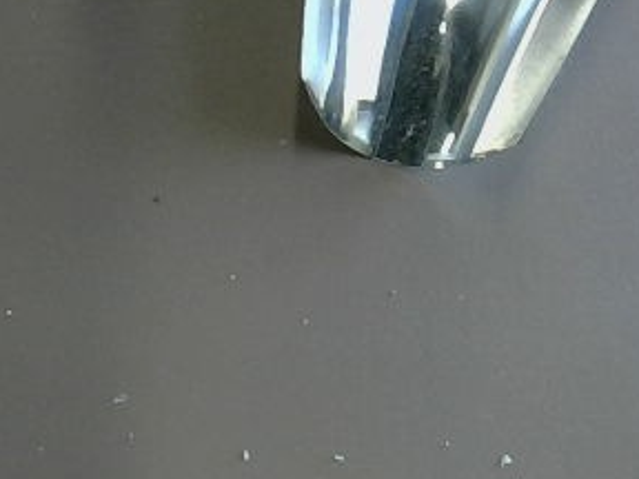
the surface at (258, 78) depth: 12.5in
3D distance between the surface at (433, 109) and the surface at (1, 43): 5.2in
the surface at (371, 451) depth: 12.4in
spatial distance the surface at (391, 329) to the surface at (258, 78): 3.4in
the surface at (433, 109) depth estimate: 12.2in
